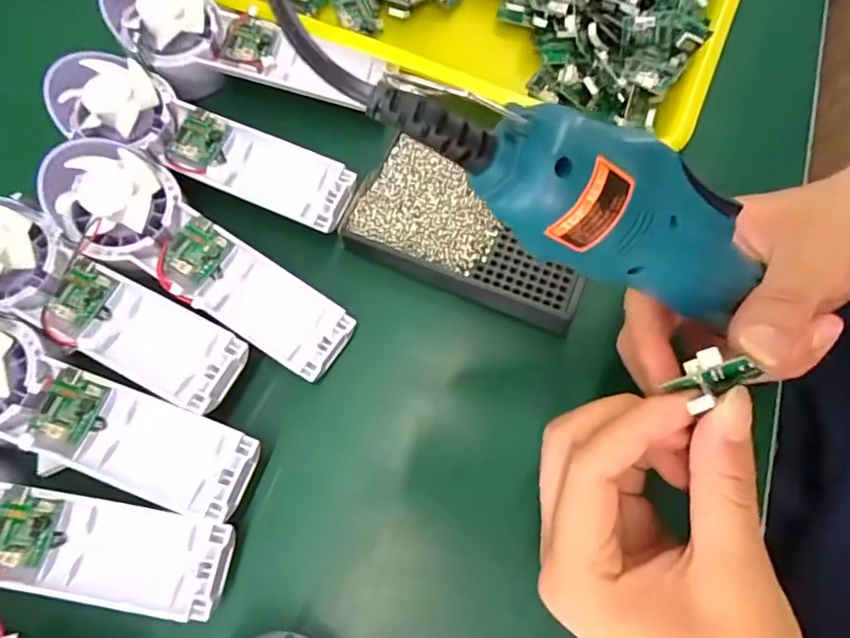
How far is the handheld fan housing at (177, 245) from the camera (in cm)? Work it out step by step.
Endpoints: (48, 152), (331, 365)
True size ~ 19.0 cm
Size in pixels = sqrt((331 - 48)**2 + (365 - 152)**2) = 354 px
Focal length ~ 530 px
Distance from the camera = focal length * true size / size in pixels = 530 * 19.0 / 354 = 28.4 cm
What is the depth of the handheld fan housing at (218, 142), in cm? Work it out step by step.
Endpoints: (44, 76), (355, 191)
True size ~ 18.9 cm
Size in pixels = sqrt((355 - 44)**2 + (191 - 76)**2) = 332 px
Distance from the camera = focal length * true size / size in pixels = 530 * 18.9 / 332 = 30.2 cm
